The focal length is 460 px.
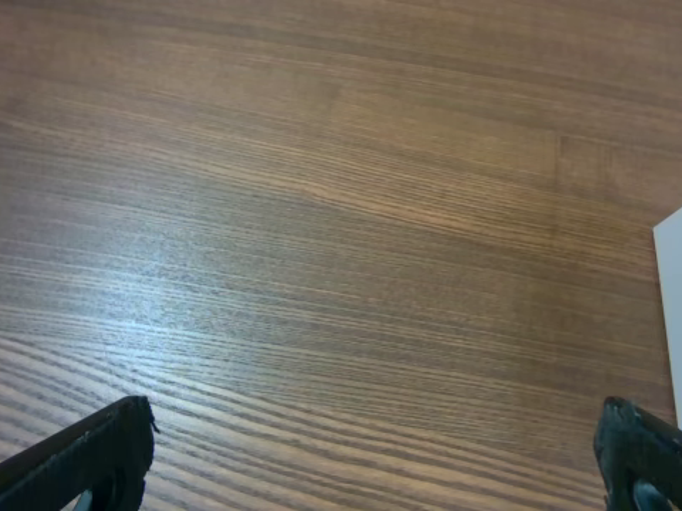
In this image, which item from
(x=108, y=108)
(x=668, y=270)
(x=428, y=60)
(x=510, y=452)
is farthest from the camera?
(x=428, y=60)

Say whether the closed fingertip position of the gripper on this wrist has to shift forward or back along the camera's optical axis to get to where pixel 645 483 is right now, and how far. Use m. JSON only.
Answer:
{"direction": "back", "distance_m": 0.019}

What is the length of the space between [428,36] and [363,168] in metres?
0.139

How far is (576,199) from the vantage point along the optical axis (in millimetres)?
297

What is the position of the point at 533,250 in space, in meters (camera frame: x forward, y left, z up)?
(0.279, -0.120, 0.003)

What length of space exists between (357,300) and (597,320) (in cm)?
14.3

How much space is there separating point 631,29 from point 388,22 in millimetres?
209

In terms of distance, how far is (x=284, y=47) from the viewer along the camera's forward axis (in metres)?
0.345

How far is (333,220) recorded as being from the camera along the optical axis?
0.932 feet

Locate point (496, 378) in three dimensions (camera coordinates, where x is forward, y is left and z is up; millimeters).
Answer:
(246, -85, -67)

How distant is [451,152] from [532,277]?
0.100 metres

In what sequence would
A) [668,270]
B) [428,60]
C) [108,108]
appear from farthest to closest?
1. [428,60]
2. [108,108]
3. [668,270]

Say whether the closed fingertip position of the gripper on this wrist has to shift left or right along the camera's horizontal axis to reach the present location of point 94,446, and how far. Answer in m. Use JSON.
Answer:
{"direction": "left", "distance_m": 0.048}

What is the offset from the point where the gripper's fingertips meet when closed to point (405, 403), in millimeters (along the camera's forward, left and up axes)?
(144, -27, -44)

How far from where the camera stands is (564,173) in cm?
30.5

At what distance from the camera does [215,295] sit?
0.861ft

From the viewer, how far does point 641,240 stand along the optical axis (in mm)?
284

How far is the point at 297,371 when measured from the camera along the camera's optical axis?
0.806 ft

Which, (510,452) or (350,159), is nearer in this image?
(510,452)

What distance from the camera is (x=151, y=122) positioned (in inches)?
12.29

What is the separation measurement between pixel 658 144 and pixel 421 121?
6.98 inches

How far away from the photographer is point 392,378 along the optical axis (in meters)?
0.245

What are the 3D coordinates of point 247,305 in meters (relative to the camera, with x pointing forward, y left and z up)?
(0.260, 0.051, -0.028)

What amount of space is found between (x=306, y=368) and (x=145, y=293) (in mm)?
98

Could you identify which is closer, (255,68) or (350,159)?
(350,159)

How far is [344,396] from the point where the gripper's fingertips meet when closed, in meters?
0.151

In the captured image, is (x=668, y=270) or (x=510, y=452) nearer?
(x=510, y=452)
